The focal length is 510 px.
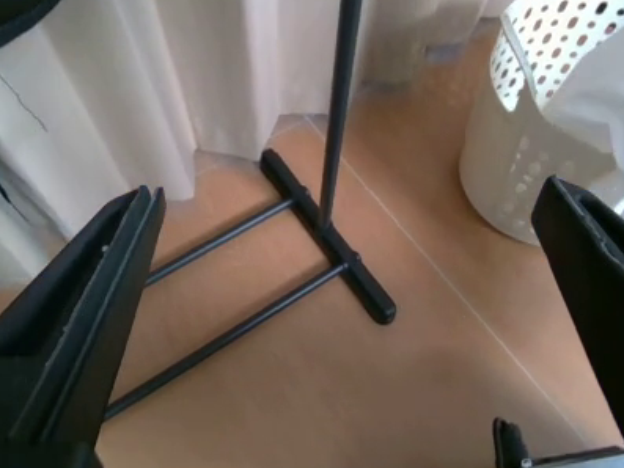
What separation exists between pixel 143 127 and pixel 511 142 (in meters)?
0.54

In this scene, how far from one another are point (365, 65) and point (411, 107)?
148 millimetres

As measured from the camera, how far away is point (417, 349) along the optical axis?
87.4cm

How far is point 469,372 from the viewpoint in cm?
85.8

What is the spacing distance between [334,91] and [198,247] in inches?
16.97

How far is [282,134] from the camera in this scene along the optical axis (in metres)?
1.07

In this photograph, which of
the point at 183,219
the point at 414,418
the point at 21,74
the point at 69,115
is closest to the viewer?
the point at 21,74

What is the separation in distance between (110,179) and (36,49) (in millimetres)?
290

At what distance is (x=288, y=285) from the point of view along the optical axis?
3.014ft

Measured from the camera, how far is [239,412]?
81.8 centimetres

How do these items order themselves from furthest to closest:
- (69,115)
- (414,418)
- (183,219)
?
(183,219)
(414,418)
(69,115)

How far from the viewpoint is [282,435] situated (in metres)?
0.80

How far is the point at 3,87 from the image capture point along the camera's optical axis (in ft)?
1.88

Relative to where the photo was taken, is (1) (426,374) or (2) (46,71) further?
(1) (426,374)

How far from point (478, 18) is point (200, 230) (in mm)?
787

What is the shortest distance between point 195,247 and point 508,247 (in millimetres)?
581

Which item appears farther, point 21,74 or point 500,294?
point 500,294

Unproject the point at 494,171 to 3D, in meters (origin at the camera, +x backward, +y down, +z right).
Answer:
(-0.859, -0.104, 0.302)

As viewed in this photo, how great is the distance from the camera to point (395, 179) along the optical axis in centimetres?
103.8

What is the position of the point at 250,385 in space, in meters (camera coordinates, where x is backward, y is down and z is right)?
(-0.836, 0.243, -0.100)

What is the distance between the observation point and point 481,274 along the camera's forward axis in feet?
3.10

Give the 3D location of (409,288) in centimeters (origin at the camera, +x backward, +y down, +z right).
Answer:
(-92.6, 9.6, 17.2)
